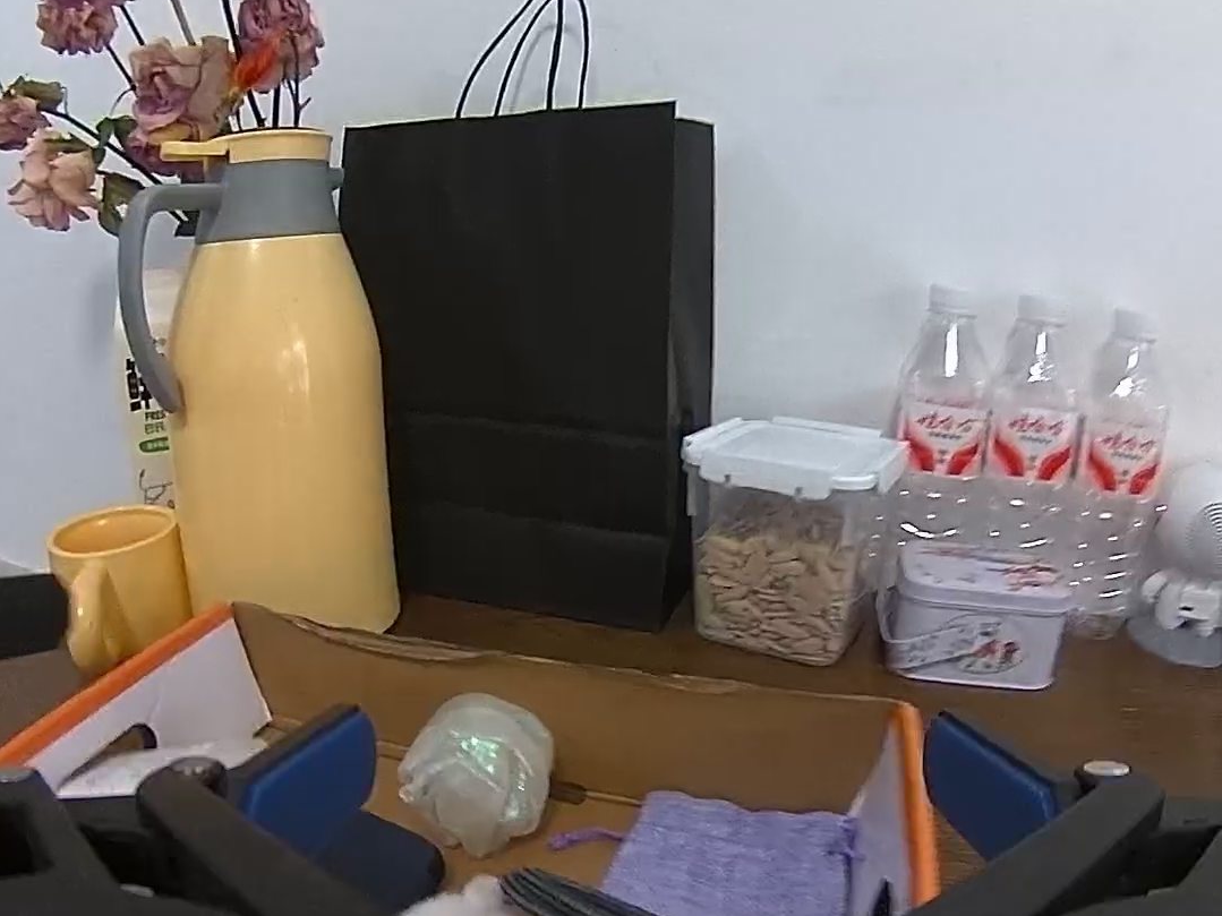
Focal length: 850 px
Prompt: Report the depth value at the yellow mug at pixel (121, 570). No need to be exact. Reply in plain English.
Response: Looking through the camera, the yellow mug at pixel (121, 570) is about 17 in away.

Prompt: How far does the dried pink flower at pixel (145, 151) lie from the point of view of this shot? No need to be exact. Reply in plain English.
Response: Along the camera's viewing axis, the dried pink flower at pixel (145, 151) is 17 in out.

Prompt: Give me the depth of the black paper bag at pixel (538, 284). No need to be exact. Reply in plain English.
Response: The black paper bag at pixel (538, 284) appears at a camera distance of 20 in.

